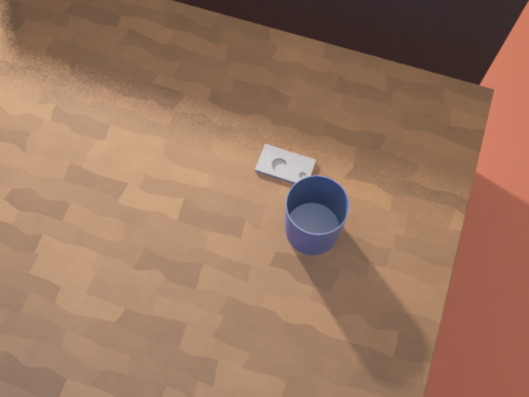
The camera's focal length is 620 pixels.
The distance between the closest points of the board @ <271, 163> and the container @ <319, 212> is 3.5 cm.
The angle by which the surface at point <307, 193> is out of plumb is 1 degree.
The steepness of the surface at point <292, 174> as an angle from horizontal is 0 degrees.
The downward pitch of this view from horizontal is 68 degrees.
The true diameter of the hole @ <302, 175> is 1.5 cm.
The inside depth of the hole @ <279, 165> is 0.7 cm.
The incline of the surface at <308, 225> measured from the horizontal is 0 degrees.
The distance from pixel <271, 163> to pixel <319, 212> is 14.5 cm.
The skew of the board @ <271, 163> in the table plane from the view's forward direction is 70 degrees.
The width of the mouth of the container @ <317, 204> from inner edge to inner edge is 11.3 cm.
